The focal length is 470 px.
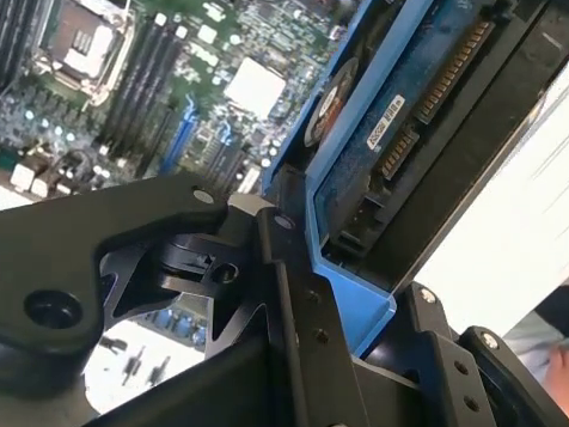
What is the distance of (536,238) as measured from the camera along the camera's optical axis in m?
0.546

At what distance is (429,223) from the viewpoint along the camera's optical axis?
109mm

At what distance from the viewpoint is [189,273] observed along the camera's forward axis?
0.341 ft

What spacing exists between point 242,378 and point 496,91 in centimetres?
7.9

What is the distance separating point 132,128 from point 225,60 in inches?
4.71

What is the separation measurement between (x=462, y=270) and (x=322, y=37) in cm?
33.0

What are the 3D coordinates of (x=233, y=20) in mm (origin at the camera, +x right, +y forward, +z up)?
(-45, 440, 174)

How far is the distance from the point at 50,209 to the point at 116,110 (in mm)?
433

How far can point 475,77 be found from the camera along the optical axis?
0.332 feet

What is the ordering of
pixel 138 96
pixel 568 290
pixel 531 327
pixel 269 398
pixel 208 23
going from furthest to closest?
pixel 568 290
pixel 531 327
pixel 138 96
pixel 208 23
pixel 269 398

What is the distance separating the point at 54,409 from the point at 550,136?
21.19 inches

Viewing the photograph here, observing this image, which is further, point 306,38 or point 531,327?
point 531,327

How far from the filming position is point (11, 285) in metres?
0.066

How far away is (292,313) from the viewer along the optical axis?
0.264 feet

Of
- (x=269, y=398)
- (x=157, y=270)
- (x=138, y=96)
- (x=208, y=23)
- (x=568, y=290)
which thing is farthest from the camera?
(x=568, y=290)

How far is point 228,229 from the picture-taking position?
10.9cm

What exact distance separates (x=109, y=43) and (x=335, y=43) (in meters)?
0.209

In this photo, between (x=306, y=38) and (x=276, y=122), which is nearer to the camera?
(x=306, y=38)

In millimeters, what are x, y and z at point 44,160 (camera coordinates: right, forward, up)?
(-249, 513, 54)

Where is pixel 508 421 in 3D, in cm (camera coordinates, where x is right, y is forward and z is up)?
(4.7, 9.3, -4.4)

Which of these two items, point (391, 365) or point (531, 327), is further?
point (531, 327)

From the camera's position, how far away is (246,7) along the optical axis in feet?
1.423

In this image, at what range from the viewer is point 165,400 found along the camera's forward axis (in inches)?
2.55
